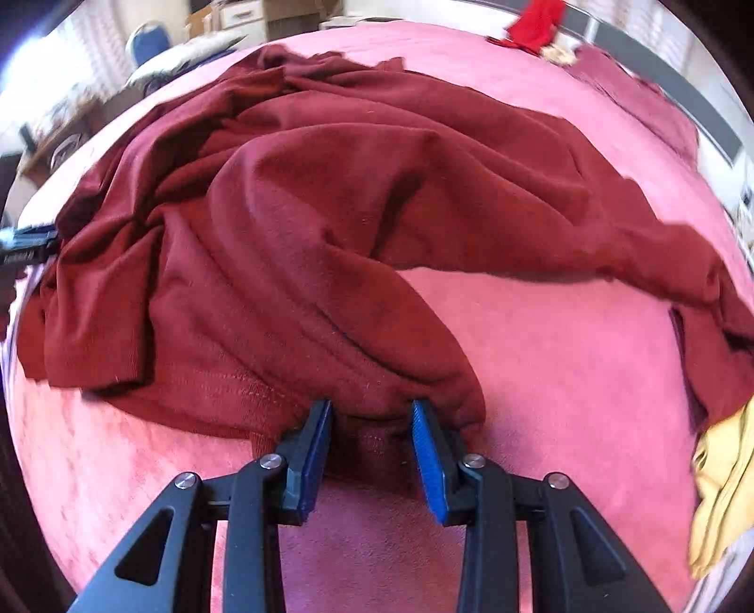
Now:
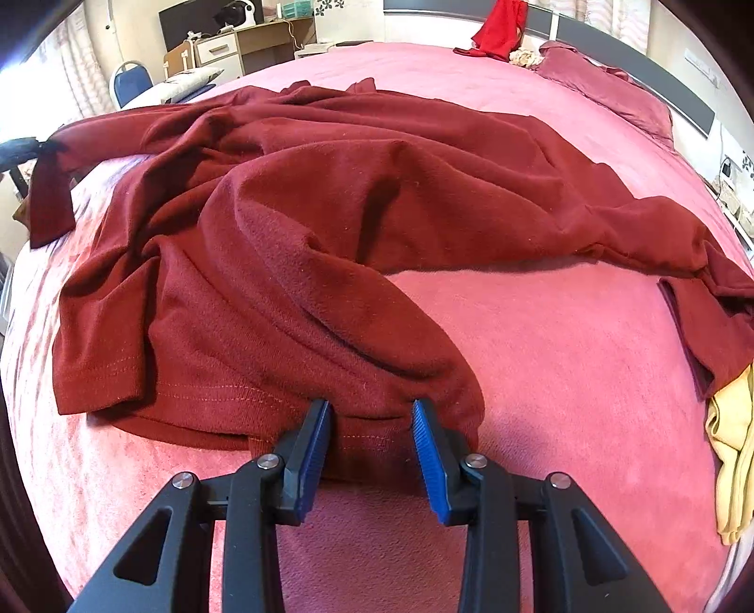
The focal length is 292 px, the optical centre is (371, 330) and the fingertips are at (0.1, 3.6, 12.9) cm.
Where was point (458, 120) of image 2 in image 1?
[487, 112]
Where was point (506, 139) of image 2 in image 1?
[536, 140]
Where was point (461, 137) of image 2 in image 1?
[489, 132]
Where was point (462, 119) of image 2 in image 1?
[491, 112]
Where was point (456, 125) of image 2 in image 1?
[485, 118]
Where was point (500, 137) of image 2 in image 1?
[530, 137]
